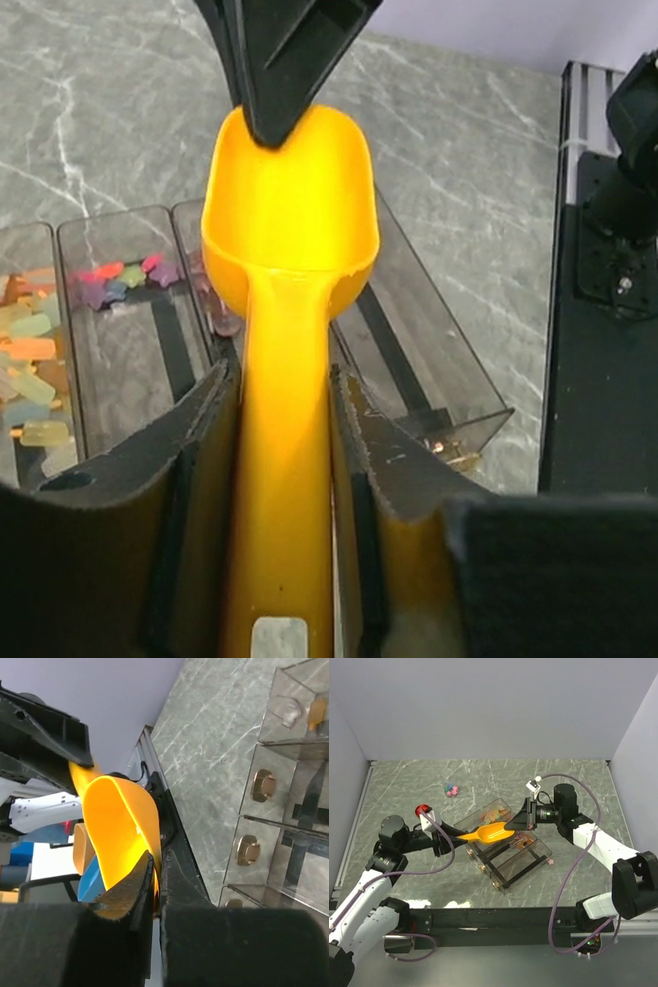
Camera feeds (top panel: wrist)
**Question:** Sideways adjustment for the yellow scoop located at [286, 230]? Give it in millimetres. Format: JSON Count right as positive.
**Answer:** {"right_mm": -5}

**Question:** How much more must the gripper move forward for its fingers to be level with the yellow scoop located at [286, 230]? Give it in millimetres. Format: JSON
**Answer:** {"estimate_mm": 82}

